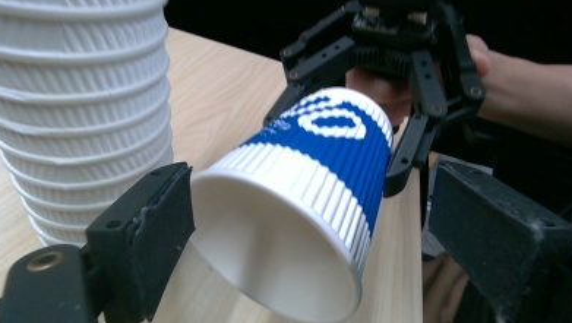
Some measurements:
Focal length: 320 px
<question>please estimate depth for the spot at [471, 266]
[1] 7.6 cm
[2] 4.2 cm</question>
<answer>[1]</answer>
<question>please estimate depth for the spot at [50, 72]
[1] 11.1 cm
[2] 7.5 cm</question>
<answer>[1]</answer>
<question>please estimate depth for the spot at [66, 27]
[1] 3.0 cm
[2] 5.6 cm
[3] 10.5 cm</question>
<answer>[3]</answer>
